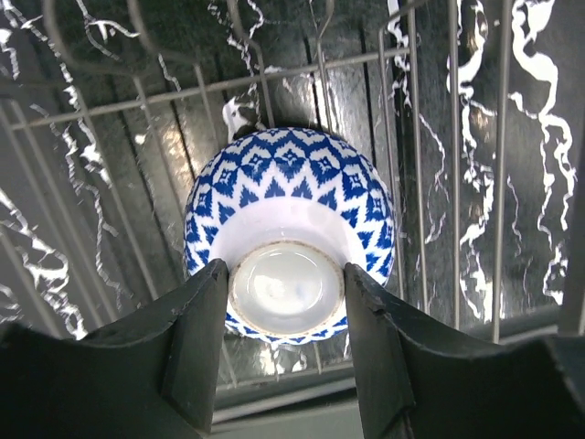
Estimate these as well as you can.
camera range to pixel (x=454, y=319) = 10.5 inches
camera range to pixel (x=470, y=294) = 10.2 inches
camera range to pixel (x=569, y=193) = 9.2 inches
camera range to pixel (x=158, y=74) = 7.6 inches
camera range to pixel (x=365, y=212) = 6.1 inches
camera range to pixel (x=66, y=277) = 9.3 inches
